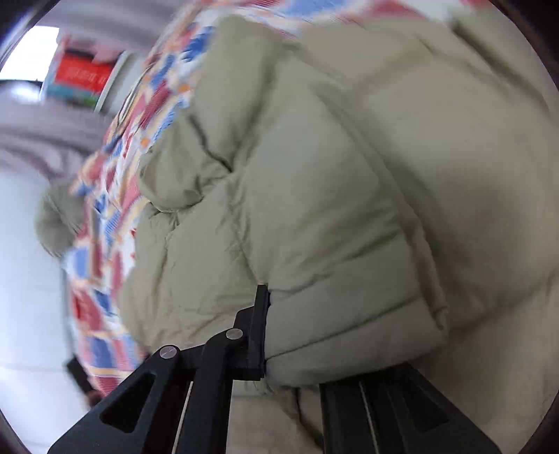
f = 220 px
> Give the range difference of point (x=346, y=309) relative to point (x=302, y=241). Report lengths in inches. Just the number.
-0.8
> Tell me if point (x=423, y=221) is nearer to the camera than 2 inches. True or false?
false
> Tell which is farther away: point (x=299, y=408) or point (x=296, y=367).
point (x=299, y=408)
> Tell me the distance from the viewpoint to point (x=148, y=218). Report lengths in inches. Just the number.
9.1
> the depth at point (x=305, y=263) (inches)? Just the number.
3.3
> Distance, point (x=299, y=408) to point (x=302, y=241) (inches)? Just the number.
3.6
